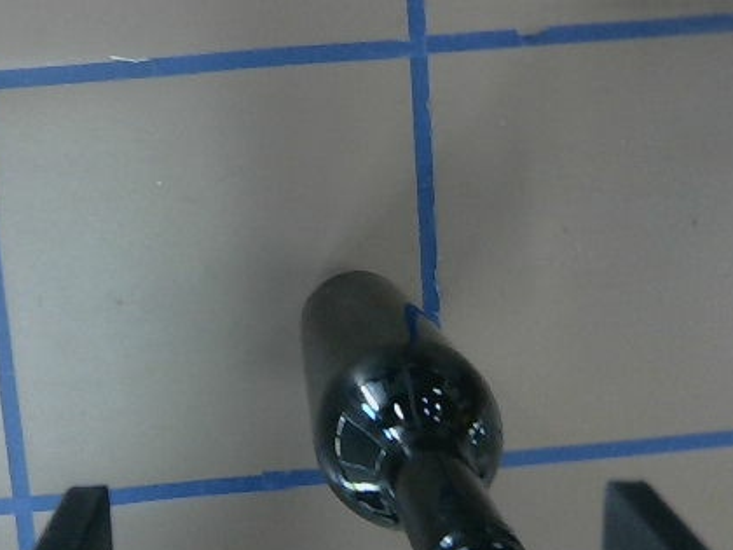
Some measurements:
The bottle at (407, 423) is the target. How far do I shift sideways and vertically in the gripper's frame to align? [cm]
2.9 centimetres right, then 2.9 centimetres down.
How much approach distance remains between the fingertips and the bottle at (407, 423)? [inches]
Approx. 4.7 inches.
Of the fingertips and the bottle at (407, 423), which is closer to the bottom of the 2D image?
The fingertips.
